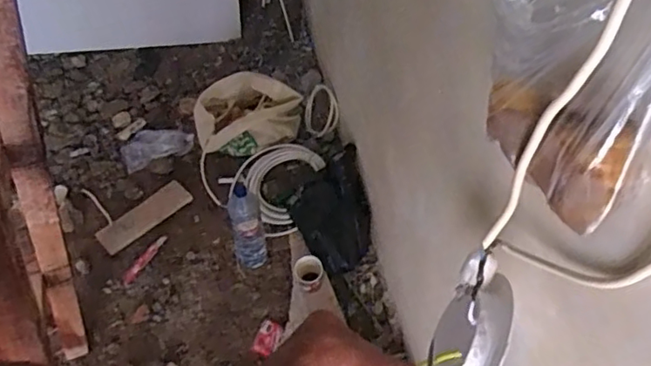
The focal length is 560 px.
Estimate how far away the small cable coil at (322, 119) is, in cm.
187.9
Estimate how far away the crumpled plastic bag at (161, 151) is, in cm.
190.3
